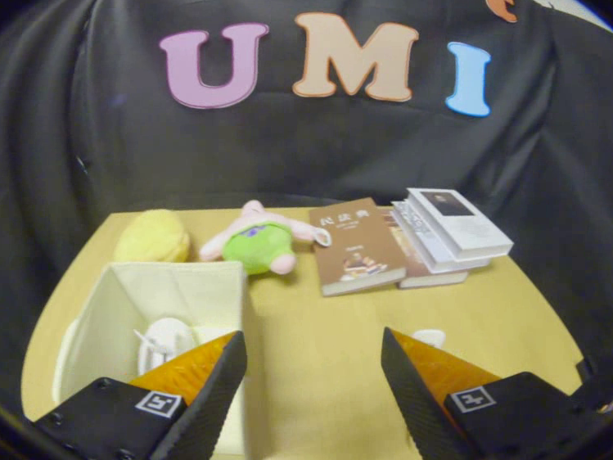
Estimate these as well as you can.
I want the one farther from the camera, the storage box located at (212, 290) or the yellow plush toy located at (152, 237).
The yellow plush toy, it's more distant.
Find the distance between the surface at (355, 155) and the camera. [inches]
It's 30.5 in away.
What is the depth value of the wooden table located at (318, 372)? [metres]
0.353 m, roughly.
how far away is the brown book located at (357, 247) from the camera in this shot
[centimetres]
Around 53.2 cm.
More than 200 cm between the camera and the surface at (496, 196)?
No
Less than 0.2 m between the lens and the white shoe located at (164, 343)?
No
